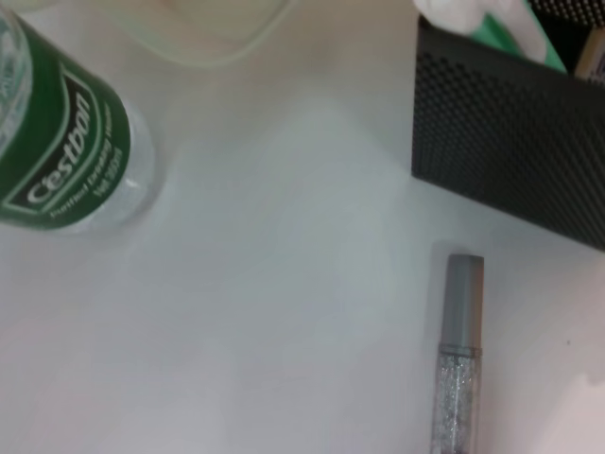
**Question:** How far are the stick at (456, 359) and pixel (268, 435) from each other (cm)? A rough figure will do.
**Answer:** 7 cm

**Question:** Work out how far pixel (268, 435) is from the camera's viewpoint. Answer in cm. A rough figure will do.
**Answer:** 20 cm

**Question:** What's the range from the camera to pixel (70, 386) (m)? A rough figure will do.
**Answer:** 0.22 m

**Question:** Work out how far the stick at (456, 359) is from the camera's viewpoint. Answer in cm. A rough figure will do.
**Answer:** 19 cm

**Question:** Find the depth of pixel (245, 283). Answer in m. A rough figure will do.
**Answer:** 0.21 m

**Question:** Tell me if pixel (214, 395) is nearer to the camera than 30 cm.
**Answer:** yes

